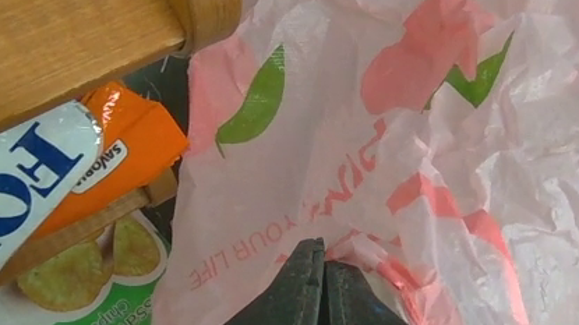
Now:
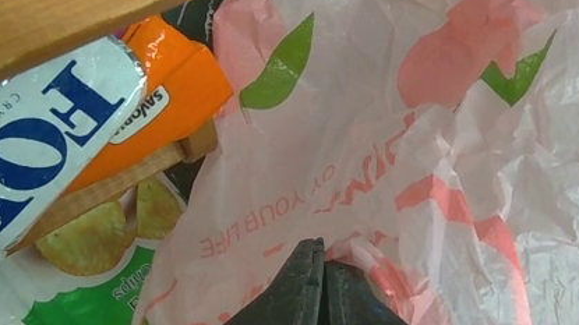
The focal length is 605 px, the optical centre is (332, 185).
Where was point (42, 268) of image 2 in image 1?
[22, 305]
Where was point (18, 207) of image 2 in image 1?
out of view
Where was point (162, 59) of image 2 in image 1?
[117, 117]
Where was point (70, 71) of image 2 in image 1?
[34, 132]
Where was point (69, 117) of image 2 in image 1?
[33, 172]
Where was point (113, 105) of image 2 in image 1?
[73, 160]
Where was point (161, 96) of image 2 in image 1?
[119, 150]
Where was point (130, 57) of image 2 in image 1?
[88, 118]
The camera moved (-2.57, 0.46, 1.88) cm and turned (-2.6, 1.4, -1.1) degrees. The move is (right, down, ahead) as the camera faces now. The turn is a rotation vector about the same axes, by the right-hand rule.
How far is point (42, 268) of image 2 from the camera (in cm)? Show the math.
Same point in image 1: (22, 305)
Lens distortion: small
Corrected for the turn = (22, 305) rotated by (2.6, -1.4, 1.1) degrees = (4, 272)
Disparity in x = 4 - 42 = -38 px
Pixels from centre = 4 - 332 = -328 px
Depth = (focal length · move right - pixels from centre · move ahead) / disparity = (605 · (-2.57) - (-328) · 1.88) / (-38) = (-1554.85 - (-616.64)) / (-38) = -938.21 / (-38) = 24.7 cm
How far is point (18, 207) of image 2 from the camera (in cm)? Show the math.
Same point in image 1: out of view, so can't triangulate
Depth by eye ≈ 16.7 cm
